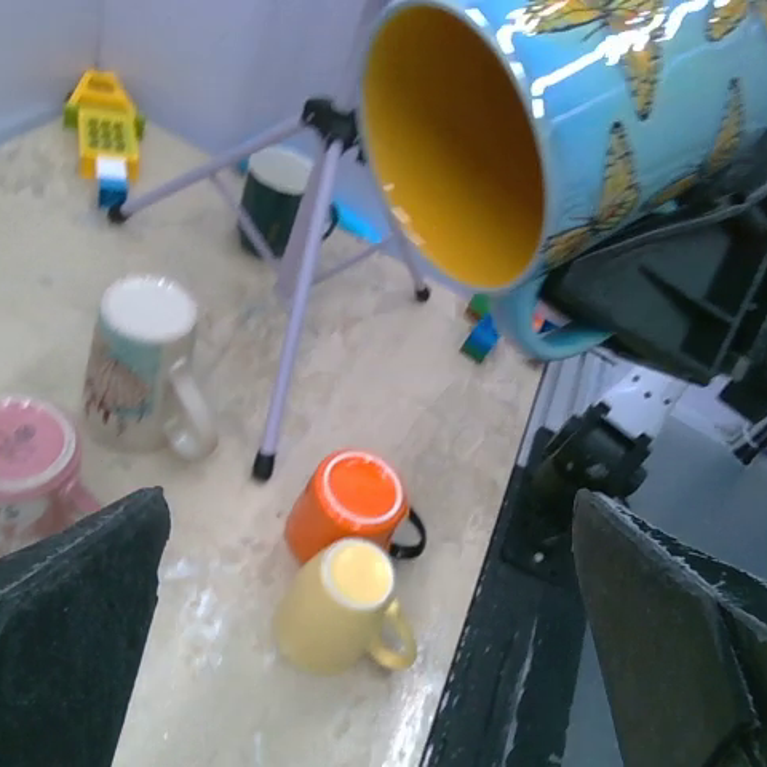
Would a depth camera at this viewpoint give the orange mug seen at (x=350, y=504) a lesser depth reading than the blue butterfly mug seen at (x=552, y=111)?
no

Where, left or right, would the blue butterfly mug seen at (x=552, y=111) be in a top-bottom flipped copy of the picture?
right

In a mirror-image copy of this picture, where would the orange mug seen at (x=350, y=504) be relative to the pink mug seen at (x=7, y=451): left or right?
left

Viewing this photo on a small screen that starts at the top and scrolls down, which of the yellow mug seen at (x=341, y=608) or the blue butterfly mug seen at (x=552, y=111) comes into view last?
the yellow mug

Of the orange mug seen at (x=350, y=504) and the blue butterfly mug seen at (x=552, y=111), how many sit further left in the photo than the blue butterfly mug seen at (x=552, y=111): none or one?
one

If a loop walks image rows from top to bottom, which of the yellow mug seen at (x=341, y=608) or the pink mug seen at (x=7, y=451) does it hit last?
the yellow mug

